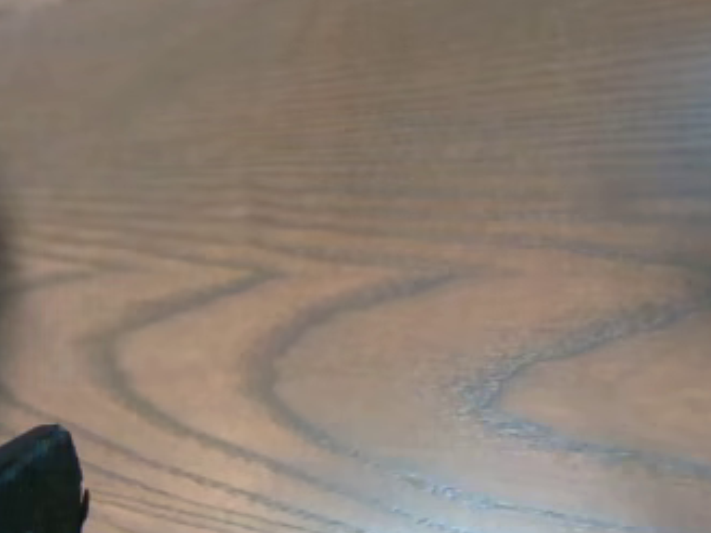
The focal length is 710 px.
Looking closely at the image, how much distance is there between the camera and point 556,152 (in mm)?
256

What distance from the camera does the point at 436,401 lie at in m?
0.255

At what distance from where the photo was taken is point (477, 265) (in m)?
0.261

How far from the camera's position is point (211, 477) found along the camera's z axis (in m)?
0.297

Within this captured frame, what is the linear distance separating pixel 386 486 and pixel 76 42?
0.332 meters

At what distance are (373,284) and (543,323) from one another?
0.071 meters

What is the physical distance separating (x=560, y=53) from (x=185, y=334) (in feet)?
0.663

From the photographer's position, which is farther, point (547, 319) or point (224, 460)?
point (224, 460)

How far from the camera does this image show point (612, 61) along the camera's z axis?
10.00 inches

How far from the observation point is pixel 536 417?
236 millimetres

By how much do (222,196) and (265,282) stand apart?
0.176 ft

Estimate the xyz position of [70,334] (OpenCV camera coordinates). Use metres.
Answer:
(-0.141, 0.033, 0.363)

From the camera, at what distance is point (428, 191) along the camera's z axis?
0.280m

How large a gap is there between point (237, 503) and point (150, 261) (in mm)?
126

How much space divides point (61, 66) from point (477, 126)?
0.284 meters

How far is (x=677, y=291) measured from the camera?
0.222 metres

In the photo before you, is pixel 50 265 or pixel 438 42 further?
pixel 50 265

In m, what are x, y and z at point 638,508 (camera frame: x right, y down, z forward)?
(0.086, 0.074, 0.213)

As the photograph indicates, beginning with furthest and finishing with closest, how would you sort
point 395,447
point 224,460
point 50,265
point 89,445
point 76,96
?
point 76,96 → point 50,265 → point 89,445 → point 224,460 → point 395,447

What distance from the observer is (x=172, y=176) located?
1.172ft

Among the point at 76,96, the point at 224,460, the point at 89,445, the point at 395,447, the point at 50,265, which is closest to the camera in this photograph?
the point at 395,447

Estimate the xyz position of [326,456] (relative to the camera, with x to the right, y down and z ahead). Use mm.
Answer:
(-10, 71, 273)

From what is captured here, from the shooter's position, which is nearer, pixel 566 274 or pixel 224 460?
pixel 566 274
